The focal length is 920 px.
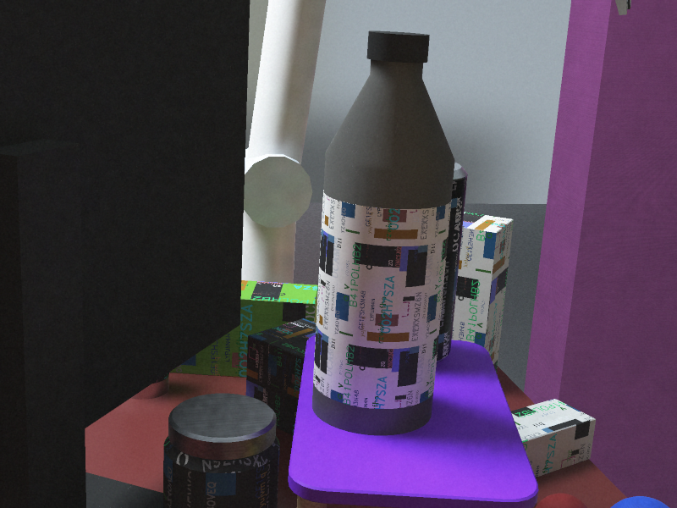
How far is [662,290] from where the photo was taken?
82.32 inches

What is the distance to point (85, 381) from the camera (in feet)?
2.074

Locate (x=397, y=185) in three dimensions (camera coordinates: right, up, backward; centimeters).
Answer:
(2.8, 3.2, -44.0)

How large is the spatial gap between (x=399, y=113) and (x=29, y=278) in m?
0.231

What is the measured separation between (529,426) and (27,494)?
40.5 centimetres

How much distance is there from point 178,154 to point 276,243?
329 millimetres

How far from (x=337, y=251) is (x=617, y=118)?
1.625 meters

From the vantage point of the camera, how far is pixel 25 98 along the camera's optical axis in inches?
20.95

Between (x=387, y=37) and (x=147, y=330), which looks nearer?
(x=387, y=37)

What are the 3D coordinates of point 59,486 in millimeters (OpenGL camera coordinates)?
(-174, -145, -575)

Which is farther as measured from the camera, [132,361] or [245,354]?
[245,354]

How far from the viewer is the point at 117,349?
26.12 inches

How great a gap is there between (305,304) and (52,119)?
1.278ft

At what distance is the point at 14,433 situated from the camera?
0.540 m

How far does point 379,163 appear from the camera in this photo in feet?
1.439

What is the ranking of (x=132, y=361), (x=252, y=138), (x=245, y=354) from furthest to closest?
(x=252, y=138) > (x=245, y=354) > (x=132, y=361)

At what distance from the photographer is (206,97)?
2.401 ft

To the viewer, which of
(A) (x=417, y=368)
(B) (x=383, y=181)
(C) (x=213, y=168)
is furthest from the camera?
(C) (x=213, y=168)

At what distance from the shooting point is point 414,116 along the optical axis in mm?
445

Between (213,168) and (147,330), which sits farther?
(213,168)

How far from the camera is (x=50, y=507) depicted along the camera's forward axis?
569 mm

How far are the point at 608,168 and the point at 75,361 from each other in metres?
1.607

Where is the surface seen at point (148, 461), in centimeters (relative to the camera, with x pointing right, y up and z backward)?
(-15.4, -16.8, -74.8)
